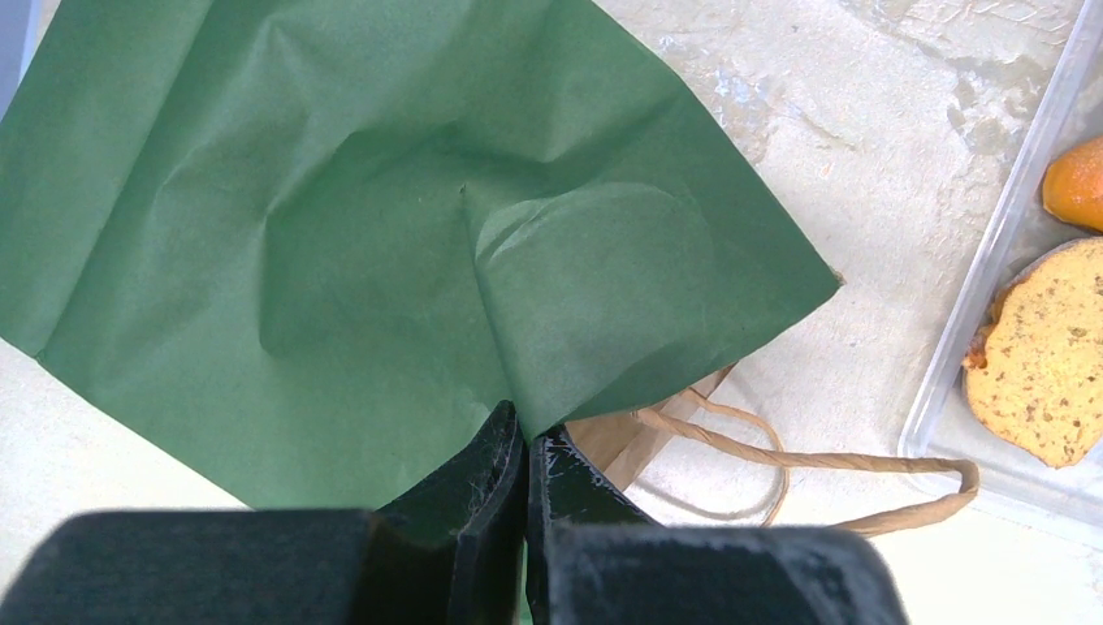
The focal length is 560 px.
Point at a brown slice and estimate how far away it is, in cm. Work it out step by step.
Position in the image: (1032, 365)
Edges: (1033, 264), (1033, 453)
Size in pixels = 453 − 264 = 189 px
Real size ≈ 9.4 cm
Distance = focal length × real size / size in pixels = 560 × 9.4 / 189 = 27.9 cm
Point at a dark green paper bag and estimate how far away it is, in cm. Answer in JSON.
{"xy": [380, 214], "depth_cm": 17.5}
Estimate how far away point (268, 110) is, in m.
0.176
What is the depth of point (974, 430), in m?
0.303
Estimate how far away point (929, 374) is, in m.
0.301
